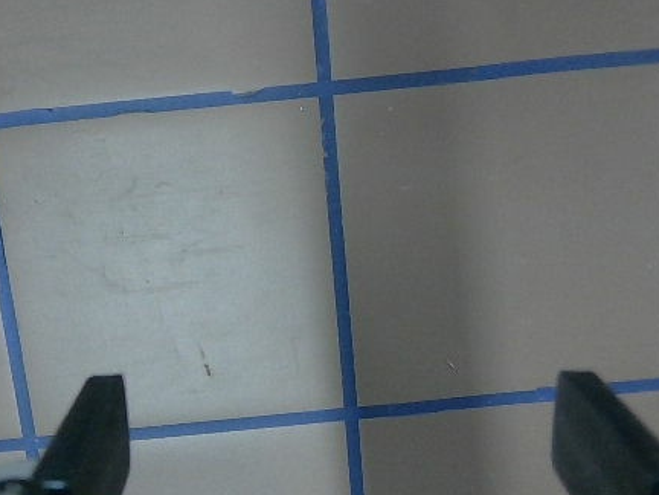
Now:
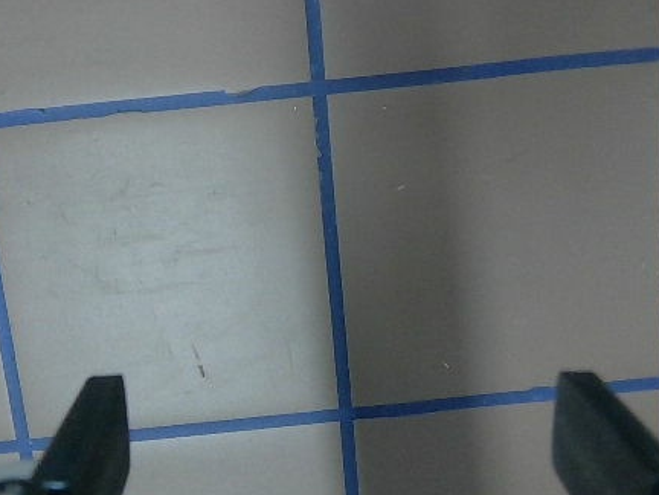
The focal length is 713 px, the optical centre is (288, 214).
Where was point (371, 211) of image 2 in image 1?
[377, 211]
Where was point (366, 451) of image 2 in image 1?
[371, 451]
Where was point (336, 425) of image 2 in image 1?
[341, 424]
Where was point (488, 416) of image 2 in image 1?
[494, 416]
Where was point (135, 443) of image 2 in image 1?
[139, 442]
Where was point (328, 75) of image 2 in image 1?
[335, 76]
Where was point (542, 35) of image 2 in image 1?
[548, 36]
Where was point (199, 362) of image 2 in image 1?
[204, 361]
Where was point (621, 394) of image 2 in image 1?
[625, 395]
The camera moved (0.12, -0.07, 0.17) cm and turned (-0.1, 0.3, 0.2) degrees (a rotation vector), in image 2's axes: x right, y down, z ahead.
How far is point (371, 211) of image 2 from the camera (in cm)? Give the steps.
Same point in image 1: (377, 211)
Lens distortion: small
Without the rotation = (377, 211) rotated by (0.1, -0.3, -0.2) degrees = (373, 209)
Shift in x = 373 − 371 = 2 px, too small to triangulate
Depth by eye ≈ 50.5 cm
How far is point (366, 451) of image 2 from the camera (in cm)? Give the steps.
Same point in image 1: (371, 451)
Lens distortion: small
Without the rotation = (371, 451) rotated by (0.1, -0.3, -0.2) degrees = (368, 449)
Shift in x = 368 − 366 = 2 px, too small to triangulate
Depth by eye ≈ 53.8 cm
